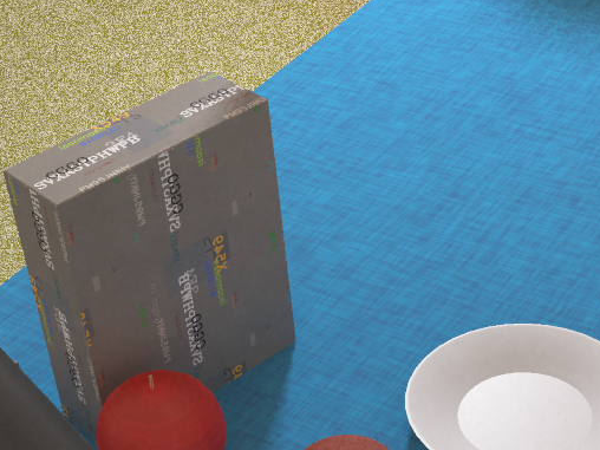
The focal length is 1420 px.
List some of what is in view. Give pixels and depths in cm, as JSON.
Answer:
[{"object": "box", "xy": [157, 245], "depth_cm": 91.3}, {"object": "plate", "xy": [526, 403], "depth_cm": 96.1}]

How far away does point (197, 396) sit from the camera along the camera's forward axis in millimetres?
897

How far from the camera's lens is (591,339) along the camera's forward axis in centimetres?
98.6

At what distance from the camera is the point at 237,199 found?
947 mm

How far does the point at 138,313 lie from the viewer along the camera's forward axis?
36.41 inches

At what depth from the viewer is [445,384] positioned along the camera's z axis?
0.974m

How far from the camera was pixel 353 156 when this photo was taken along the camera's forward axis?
1.252 m

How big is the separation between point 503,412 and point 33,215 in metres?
0.339

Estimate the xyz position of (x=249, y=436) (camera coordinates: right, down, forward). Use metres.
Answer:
(-0.034, 0.144, 0.964)

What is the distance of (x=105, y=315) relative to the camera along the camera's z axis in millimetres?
906

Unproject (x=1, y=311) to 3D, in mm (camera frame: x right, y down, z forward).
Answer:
(-233, 67, 1108)

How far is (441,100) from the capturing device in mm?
1319
